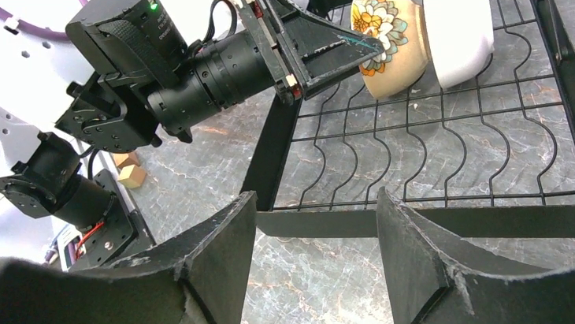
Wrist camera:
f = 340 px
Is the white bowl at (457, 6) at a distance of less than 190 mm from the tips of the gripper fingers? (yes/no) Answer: no
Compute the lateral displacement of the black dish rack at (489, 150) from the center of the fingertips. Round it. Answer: right 0.16 m
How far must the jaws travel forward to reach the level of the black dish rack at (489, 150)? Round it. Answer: approx. 0.13 m
